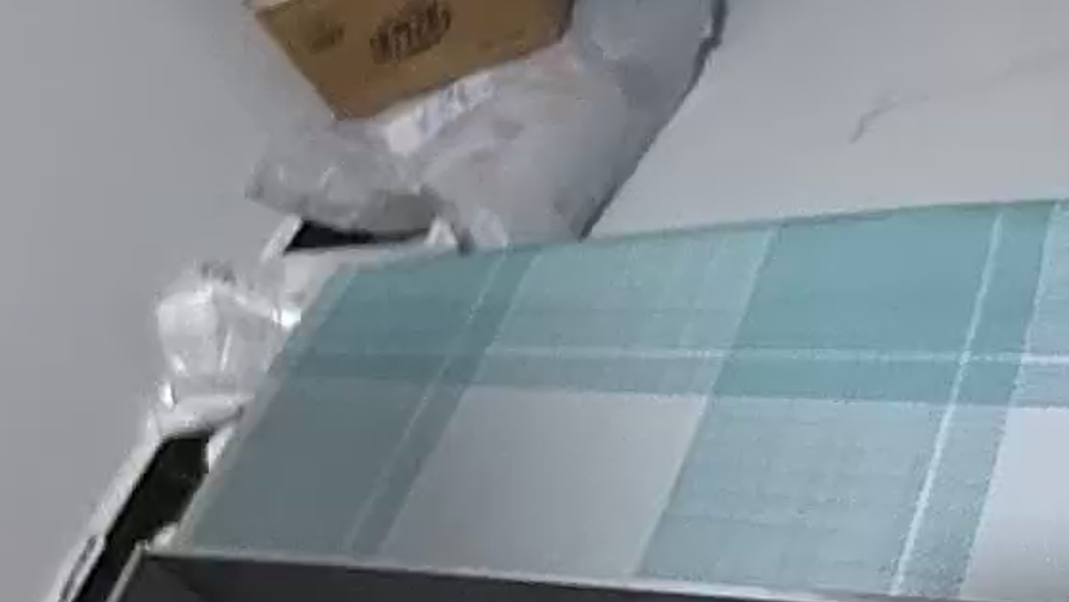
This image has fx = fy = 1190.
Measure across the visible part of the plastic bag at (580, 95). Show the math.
True span ~ 41.1 cm
Opposite edges: (356, 231), (715, 14)
Apparent span = sqrt((715 - 356)**2 + (231 - 14)**2) = 419 px
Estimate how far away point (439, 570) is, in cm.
18.0
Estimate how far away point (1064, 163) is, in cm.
83.7
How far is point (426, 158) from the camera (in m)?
1.019
